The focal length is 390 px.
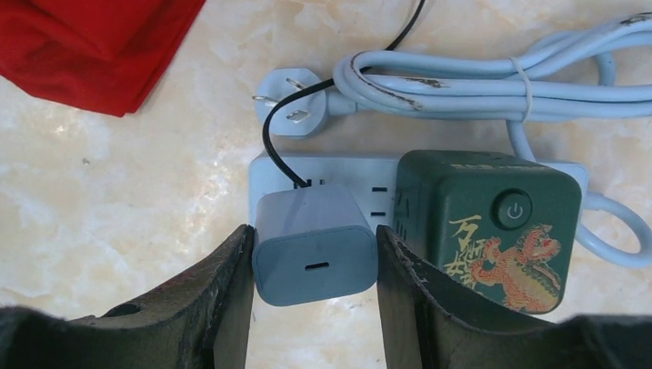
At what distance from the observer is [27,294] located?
22.9 centimetres

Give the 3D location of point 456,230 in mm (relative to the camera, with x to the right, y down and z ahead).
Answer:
(46, 16, 139)

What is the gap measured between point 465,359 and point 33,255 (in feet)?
0.826

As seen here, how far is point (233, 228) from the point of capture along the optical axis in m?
0.225

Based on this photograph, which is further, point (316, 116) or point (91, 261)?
point (91, 261)

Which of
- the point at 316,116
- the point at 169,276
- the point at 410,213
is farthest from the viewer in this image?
the point at 169,276

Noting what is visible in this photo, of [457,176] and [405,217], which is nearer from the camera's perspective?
[457,176]

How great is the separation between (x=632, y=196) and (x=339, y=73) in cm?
19.3

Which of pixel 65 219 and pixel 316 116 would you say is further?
pixel 65 219

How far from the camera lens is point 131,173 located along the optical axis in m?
0.215

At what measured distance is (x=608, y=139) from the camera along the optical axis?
224mm

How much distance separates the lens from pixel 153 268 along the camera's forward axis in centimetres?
22.9

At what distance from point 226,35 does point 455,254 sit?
0.501ft

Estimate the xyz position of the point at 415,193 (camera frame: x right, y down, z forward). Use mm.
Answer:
(36, 3, 159)

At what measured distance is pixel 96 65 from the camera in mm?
189

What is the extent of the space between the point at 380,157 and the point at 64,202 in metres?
0.175

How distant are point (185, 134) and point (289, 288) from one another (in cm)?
11.8

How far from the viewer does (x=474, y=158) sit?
16.7cm

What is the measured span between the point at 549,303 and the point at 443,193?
0.061 m

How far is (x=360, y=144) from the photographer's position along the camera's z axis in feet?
0.714

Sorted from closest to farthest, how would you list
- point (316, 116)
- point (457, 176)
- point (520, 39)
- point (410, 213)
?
point (457, 176) < point (410, 213) < point (316, 116) < point (520, 39)

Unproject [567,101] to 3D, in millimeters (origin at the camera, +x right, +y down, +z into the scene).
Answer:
(113, -39, 181)

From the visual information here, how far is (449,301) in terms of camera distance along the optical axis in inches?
3.28
